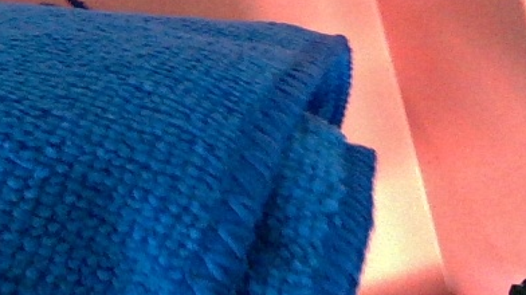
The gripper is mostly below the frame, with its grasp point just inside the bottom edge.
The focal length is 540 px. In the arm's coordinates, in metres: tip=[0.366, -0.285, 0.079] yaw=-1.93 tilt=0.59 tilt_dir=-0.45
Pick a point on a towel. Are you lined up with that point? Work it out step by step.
Towel: at (89, 221)
Going straight down, the gripper lands at: (274, 294)
Gap right in the picture ~ -0.030 m
Gap up in the picture ~ 0.013 m
Picture right, in the arm's axes = (cos(yaw), sin(yaw)) = (cos(-1.93), sin(-1.93)) = (-0.352, -0.936)
Picture up, in the arm's axes = (-sin(yaw), cos(yaw)) = (0.936, -0.352)
Move = gap right * picture right + gap up * picture up = -0.030 * (-0.352, -0.936) + 0.013 * (0.936, -0.352) = (0.023, 0.024) m
Goal = tip + move = (0.366, -0.285) + (0.023, 0.024) = (0.389, -0.261) m
Length of the move = sqrt(0.023**2 + 0.024**2) = 0.033 m
Lined up (within 0.02 m)? 0.033 >= 0.02, so no
